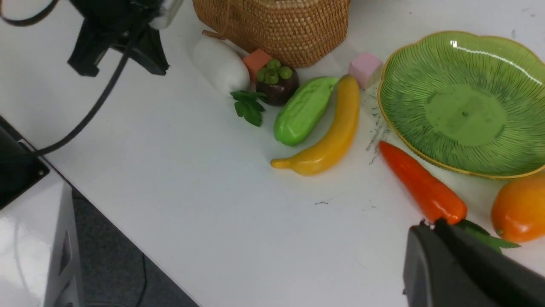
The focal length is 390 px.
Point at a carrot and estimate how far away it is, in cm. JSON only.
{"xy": [440, 203], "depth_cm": 43.6}
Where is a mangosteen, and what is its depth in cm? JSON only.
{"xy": [277, 84], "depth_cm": 53.8}
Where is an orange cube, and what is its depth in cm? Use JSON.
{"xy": [258, 58], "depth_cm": 57.0}
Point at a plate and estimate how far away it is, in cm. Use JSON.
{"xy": [462, 88], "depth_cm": 56.1}
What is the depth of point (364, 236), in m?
0.455
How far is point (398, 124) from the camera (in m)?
0.522
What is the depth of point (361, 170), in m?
0.504
